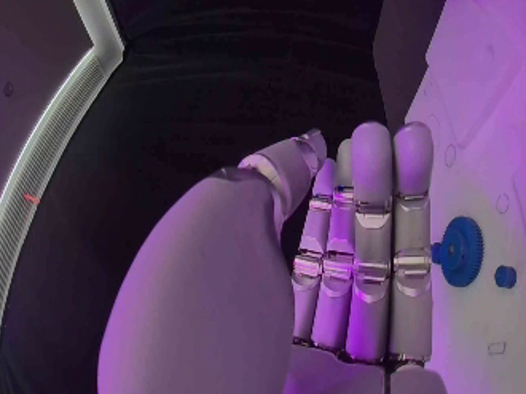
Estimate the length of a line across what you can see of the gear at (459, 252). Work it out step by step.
Physical size ≈ 5.8 cm
Edge pixels: (459, 217), (459, 286)
Apparent size = 286 - 217 = 69 px
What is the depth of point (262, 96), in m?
0.910
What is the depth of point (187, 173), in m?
0.836
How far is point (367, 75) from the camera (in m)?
0.901
